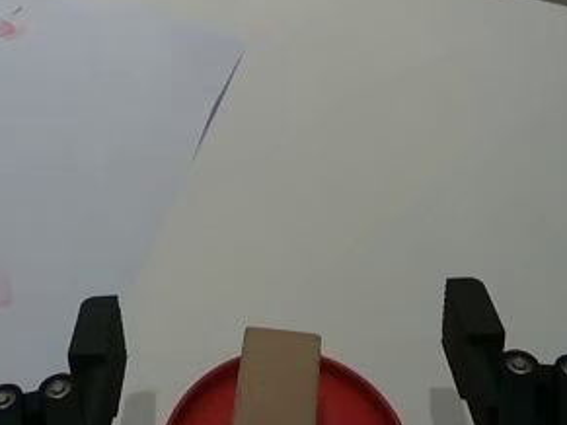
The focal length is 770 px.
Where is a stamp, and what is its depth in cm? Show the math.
Pixel: (277, 398)
Endpoints: (236, 399), (318, 405)
Span in pixels = sqrt((318 - 236)**2 + (405 - 399)**2) = 82 px
Actual span ~ 1.8 cm
Distance from the camera = focal length * actual span / span in pixels = 770 * 1.8 / 82 = 16.9 cm
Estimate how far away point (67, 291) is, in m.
0.230
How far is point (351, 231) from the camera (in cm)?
25.2
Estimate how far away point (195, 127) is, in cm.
27.8
